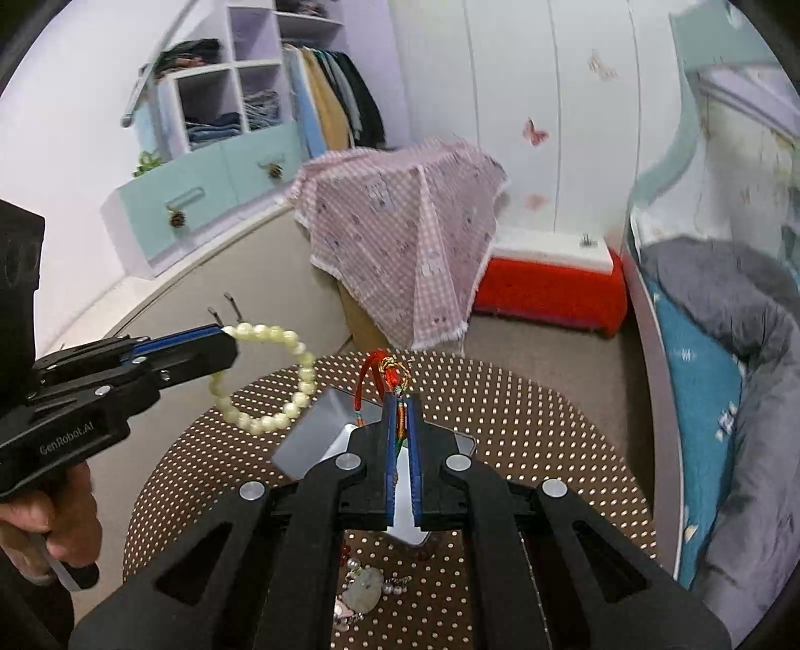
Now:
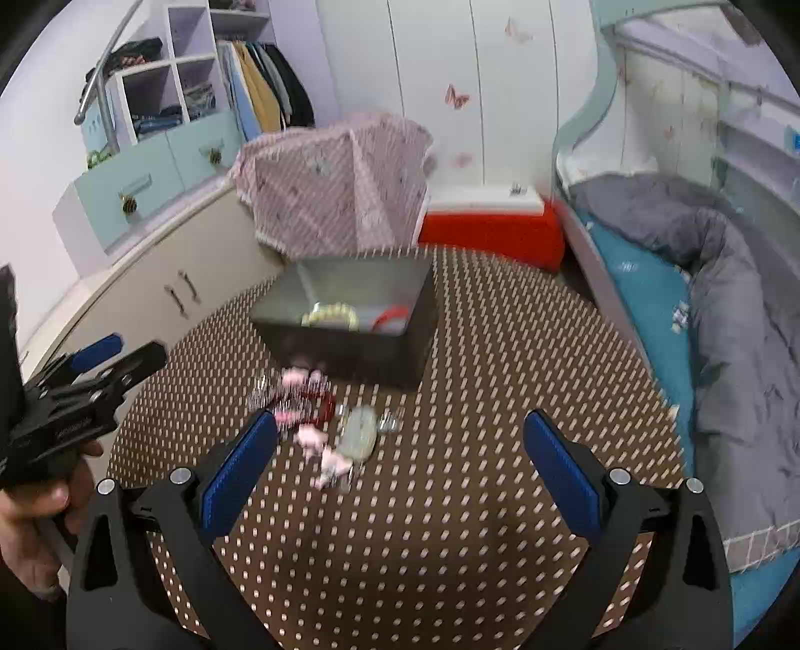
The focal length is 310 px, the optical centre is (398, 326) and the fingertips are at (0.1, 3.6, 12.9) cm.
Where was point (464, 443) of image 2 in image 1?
[458, 618]
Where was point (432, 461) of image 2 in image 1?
[423, 628]
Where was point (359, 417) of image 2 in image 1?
[368, 578]
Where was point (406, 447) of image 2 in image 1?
[404, 610]
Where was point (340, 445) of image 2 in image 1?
[346, 593]
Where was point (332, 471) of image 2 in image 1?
[336, 613]
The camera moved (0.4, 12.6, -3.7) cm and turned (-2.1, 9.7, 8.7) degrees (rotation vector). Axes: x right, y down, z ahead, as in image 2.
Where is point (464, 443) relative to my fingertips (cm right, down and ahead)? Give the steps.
In image 1: (458, 618)
Lens distortion: too large to triangulate
Estimated depth ≈ 20.4 cm
Right of the camera ≈ 4.6 cm
Down from the camera ≈ 8.2 cm
From the fingertips = (right, down, depth) − fingertips = (4.6, 8.2, 20.4) − (0.1, 3.6, 12.9) = (4.5, 4.6, 7.5) cm
Between the fingers? no
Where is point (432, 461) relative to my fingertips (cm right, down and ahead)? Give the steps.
In image 1: (423, 628)
Lens distortion: too large to triangulate
Estimated depth ≈ 19.7 cm
Right of the camera ≈ 2.3 cm
Down from the camera ≈ 9.2 cm
From the fingertips = (right, down, depth) − fingertips = (2.3, 9.2, 19.7) − (0.1, 3.6, 12.9) = (2.2, 5.6, 6.8) cm
Between the fingers? no
